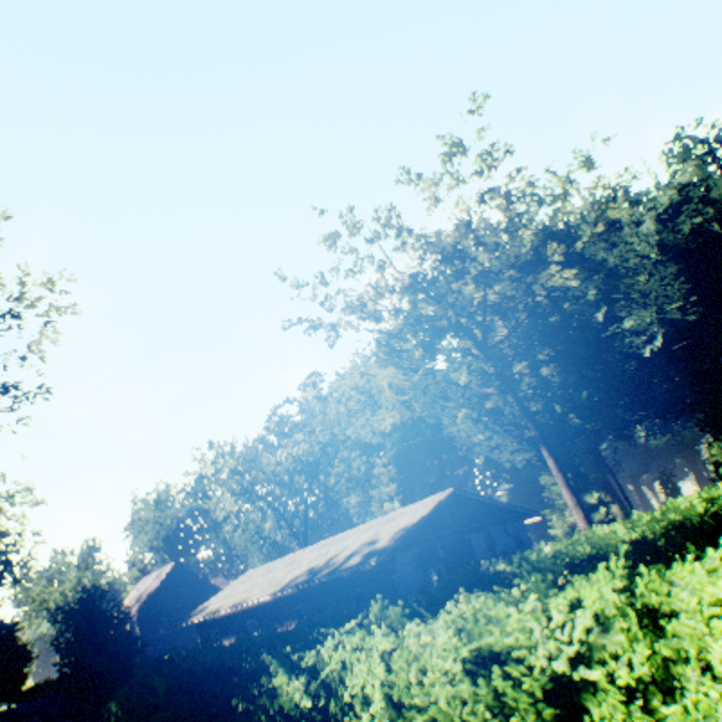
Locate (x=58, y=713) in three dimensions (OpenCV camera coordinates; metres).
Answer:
(-9.69, 11.30, 17.20)

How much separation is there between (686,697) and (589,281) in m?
62.5

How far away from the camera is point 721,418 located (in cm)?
5856

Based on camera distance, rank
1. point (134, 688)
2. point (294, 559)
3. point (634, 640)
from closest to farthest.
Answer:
1. point (634, 640)
2. point (134, 688)
3. point (294, 559)

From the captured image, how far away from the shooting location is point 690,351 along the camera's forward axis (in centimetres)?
6193

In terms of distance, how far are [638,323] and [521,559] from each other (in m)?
45.0

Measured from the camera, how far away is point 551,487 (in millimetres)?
66418

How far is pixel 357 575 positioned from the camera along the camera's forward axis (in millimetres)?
26473

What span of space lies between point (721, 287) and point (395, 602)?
2135 inches

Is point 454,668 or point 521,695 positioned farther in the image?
point 454,668

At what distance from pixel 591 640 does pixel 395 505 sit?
75.5m

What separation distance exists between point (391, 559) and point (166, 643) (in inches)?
1761

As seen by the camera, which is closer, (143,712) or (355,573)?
(143,712)

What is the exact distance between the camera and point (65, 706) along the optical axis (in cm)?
1742

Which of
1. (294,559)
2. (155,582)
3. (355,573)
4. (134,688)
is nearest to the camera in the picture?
(134,688)

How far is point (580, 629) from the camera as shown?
5461 millimetres

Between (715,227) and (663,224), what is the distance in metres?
6.85

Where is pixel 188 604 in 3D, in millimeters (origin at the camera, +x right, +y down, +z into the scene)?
(-19293, 26930, 61435)

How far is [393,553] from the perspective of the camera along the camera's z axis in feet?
83.5

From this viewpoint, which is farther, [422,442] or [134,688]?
[422,442]

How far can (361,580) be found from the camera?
2629cm

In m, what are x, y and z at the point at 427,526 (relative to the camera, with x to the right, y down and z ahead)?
(2.91, 7.78, 27.53)

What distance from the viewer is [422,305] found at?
38.9 m
